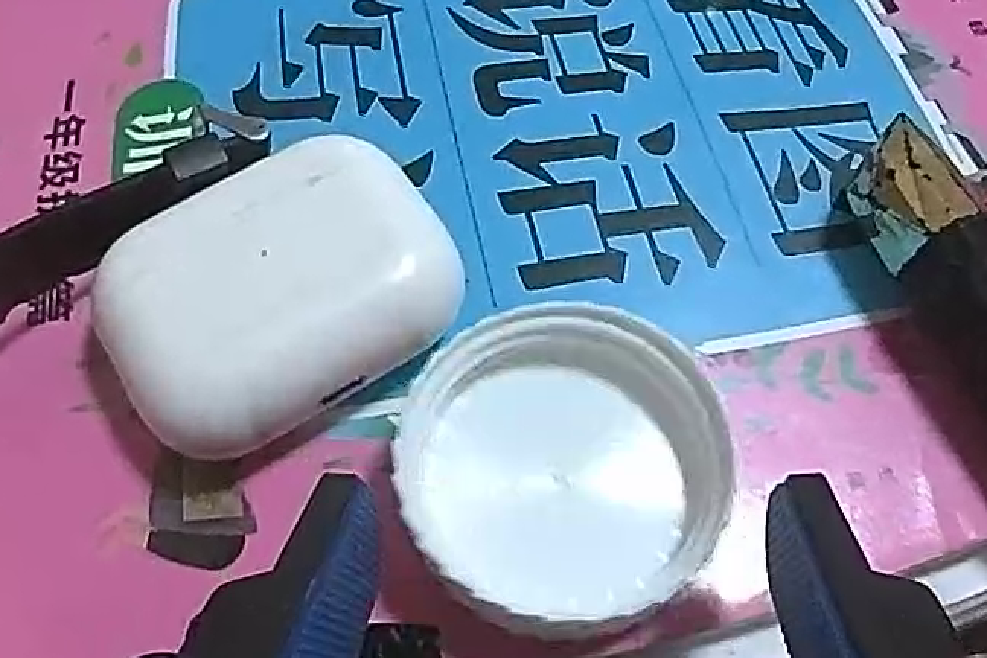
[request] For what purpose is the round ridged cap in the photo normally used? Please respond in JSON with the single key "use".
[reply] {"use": "closing the opening of a bottle or jar"}
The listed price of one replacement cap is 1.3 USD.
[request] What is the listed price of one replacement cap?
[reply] The listed price of one replacement cap is 1.3 USD.
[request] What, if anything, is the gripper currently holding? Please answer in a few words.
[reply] Nothing at present
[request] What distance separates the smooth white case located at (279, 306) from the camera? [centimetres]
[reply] 14.0 cm.
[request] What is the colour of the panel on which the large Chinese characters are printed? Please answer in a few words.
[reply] Light blue
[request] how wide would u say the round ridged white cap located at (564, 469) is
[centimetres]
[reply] 5.1 cm.
